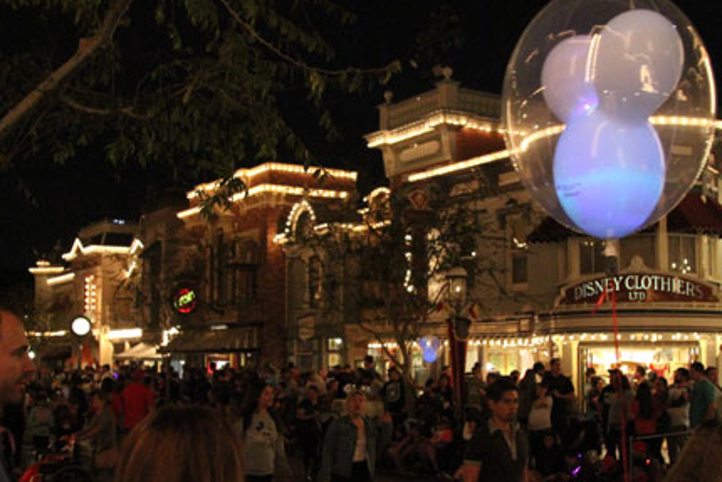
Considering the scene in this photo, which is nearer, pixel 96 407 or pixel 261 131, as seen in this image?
pixel 261 131

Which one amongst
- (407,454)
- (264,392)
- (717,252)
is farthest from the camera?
(717,252)

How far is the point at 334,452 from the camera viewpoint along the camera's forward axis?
995cm

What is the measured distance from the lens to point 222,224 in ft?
142

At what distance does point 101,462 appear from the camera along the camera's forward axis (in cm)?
954

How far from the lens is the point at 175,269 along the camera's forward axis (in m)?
46.8

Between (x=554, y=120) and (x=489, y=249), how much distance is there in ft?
69.7

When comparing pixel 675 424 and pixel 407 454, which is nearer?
pixel 675 424

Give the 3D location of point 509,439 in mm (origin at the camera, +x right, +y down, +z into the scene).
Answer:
(1076, 1434, 6986)

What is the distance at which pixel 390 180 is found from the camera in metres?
32.9

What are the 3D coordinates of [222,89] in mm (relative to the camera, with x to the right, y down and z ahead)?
(-1233, -1344, 8718)

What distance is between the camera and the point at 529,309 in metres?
27.5

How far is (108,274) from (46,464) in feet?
177

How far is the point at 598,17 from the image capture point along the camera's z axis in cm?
749

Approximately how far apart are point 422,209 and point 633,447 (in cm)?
1305

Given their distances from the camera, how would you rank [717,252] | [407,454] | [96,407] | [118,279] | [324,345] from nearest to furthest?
[96,407] < [407,454] < [717,252] < [324,345] < [118,279]

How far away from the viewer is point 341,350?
36.3 metres

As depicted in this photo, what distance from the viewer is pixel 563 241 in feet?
86.4

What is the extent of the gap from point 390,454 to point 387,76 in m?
11.1

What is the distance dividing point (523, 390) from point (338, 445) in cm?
764

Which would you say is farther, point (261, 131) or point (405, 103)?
point (405, 103)

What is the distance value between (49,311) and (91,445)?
6100 centimetres

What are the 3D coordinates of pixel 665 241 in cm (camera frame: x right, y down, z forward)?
(781, 0, 2481)
